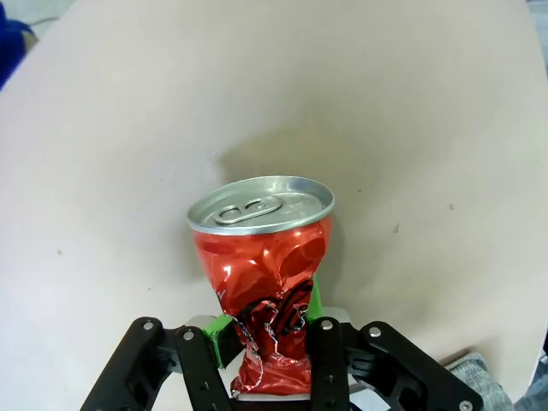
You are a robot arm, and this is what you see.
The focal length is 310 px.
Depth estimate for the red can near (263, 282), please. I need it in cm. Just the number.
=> 10.4
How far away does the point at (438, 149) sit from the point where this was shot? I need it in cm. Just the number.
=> 13.7
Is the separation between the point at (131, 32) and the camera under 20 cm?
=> Yes.
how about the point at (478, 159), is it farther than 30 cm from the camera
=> No.
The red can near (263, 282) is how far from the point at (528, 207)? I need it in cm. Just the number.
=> 17.6
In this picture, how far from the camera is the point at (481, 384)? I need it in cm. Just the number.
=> 17.7
